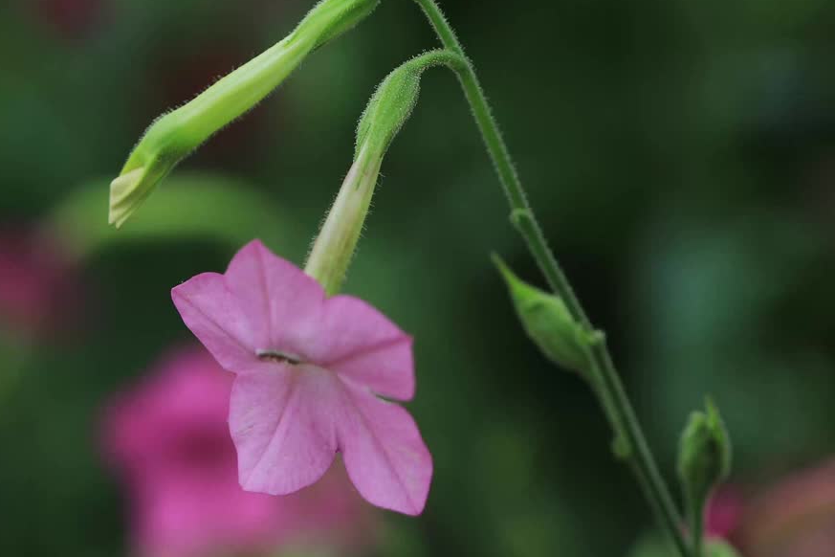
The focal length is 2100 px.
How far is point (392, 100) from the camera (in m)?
0.291
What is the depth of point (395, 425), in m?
0.277
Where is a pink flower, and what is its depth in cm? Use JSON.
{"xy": [310, 380], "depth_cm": 29.1}
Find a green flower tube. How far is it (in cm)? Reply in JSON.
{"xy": [234, 96], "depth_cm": 29.3}
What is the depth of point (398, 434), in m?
0.276
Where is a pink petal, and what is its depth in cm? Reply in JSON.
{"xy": [284, 425], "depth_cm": 28.6}
